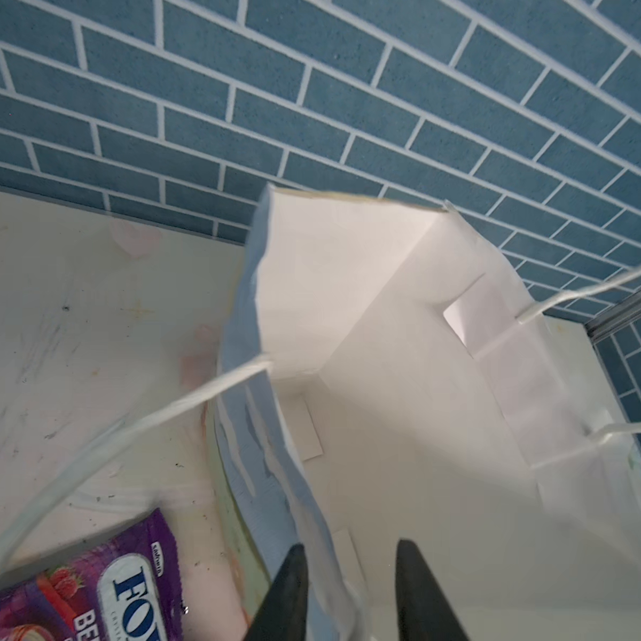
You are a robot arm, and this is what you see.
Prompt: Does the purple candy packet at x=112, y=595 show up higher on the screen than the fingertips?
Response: No

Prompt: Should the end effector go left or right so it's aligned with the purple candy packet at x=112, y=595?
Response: Left

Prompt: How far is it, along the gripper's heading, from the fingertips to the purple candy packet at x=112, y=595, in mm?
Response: 90 mm

